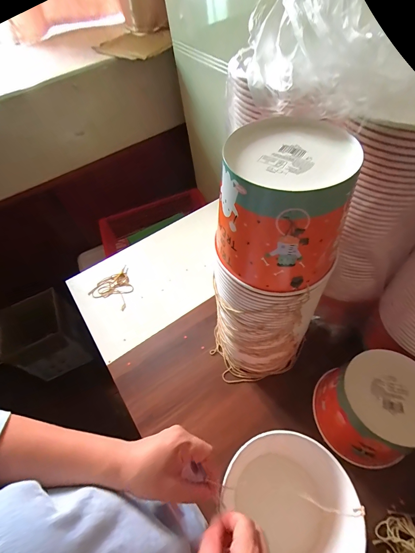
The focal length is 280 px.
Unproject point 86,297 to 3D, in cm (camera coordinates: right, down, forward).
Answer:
(-29.6, 5.1, 68.8)

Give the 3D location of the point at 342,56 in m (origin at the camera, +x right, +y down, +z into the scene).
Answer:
(0.136, -0.221, 0.282)

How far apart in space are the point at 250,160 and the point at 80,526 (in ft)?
1.144

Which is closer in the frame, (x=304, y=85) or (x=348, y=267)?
(x=304, y=85)

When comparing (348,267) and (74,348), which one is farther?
(74,348)

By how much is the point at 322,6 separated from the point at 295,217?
0.694 ft

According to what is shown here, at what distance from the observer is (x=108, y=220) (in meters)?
1.150

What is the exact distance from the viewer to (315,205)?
24.9cm

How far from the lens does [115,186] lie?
3.477 feet

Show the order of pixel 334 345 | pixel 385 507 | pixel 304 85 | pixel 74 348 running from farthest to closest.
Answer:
pixel 74 348
pixel 334 345
pixel 385 507
pixel 304 85

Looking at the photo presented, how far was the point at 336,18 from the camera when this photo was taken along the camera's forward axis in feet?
1.008

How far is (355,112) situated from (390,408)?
38.6 cm

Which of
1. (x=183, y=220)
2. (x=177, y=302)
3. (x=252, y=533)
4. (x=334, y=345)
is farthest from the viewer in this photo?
(x=183, y=220)

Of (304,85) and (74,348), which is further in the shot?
(74,348)

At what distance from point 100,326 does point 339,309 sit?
508 millimetres

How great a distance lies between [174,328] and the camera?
0.637 meters

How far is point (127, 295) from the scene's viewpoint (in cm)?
69.0

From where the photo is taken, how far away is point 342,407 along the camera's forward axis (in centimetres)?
41.5

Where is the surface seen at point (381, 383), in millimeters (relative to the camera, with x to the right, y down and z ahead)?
(256, 157, 412)

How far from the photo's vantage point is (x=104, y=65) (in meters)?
0.905

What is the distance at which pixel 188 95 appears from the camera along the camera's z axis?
3.737 feet

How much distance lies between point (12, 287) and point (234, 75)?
3.822 ft

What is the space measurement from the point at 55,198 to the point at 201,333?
745 mm
